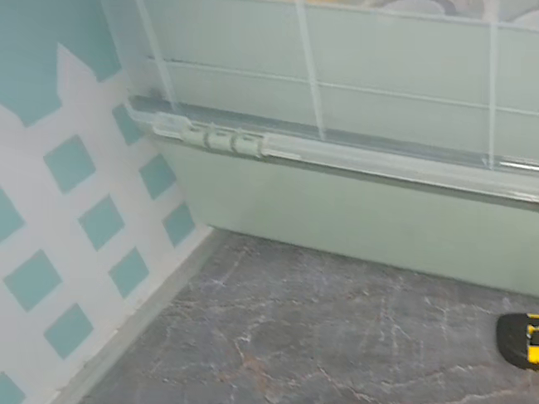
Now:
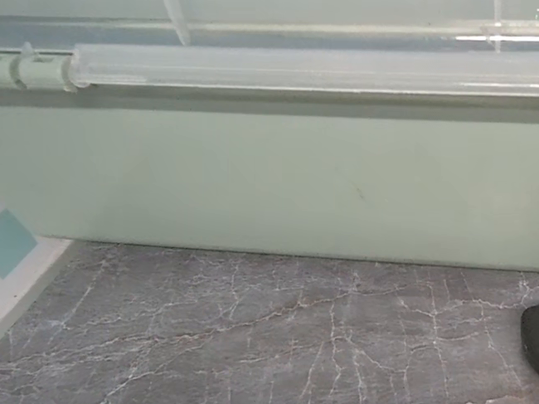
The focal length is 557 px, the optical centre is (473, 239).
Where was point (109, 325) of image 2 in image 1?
[248, 287]
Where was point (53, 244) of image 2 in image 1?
[206, 228]
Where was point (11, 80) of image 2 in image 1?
[229, 147]
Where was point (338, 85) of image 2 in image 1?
[402, 174]
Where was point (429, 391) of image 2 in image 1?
[435, 355]
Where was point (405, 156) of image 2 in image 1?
[436, 214]
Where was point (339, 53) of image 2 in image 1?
[404, 158]
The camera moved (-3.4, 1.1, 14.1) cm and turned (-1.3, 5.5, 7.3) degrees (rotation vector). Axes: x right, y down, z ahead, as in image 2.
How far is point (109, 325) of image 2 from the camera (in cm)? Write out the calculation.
Same point in image 1: (248, 287)
Lens distortion: small
Corrected for the turn = (248, 287) rotated by (1.3, -5.5, -7.3) degrees = (191, 309)
Parallax in x = 191 − 109 = 82 px
Pixels from centre = 191 − 473 = -282 px
Depth = (focal length × move right − pixels from centre × move ahead) ÷ parallax = (557 × (-3.4) − (-282) × 14.1) ÷ 82 = (-1893.8 − (-3976.2)) ÷ 82 = 2082.4 ÷ 82 = 25.4 cm
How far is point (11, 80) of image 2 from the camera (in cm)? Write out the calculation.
Same point in image 1: (229, 147)
Lens distortion: small, but non-square pixels can throw off triangulation
Depth ≈ 18.9 cm
